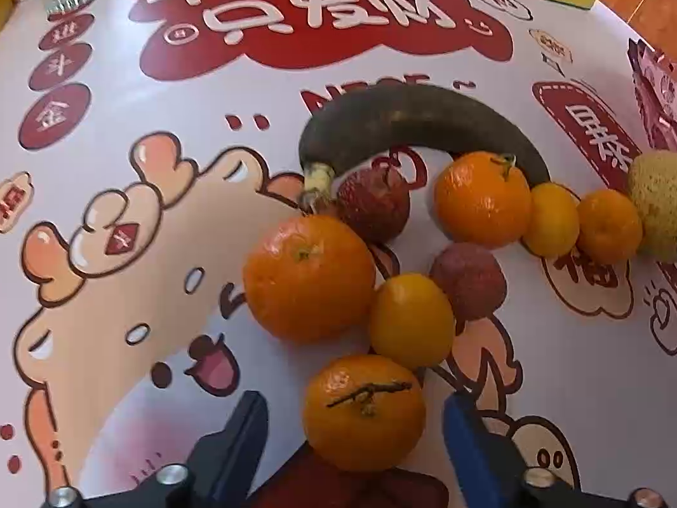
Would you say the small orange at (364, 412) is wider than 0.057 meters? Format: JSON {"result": false}
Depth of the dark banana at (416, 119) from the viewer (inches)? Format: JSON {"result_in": 6.8}
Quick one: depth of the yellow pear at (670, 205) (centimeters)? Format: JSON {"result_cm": 15.1}
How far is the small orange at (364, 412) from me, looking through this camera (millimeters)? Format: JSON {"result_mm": 110}
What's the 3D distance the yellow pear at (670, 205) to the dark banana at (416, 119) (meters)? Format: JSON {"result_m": 0.145}
